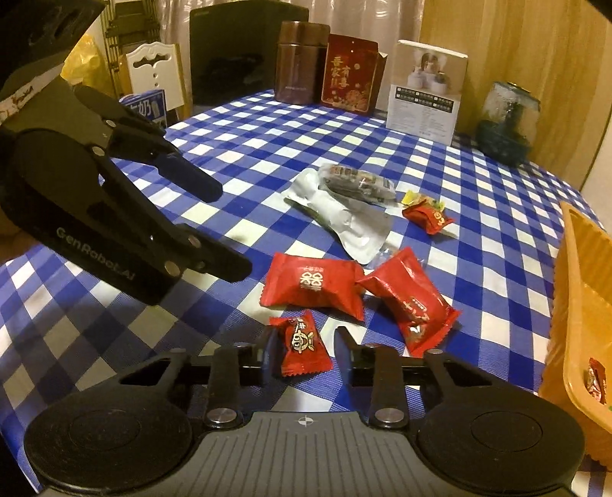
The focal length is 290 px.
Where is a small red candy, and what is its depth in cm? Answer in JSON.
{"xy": [305, 282], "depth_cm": 18.0}
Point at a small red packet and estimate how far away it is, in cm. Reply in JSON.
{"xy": [306, 356], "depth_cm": 15.4}
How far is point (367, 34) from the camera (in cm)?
107.7
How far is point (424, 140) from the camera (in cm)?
45.9
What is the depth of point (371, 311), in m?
0.188
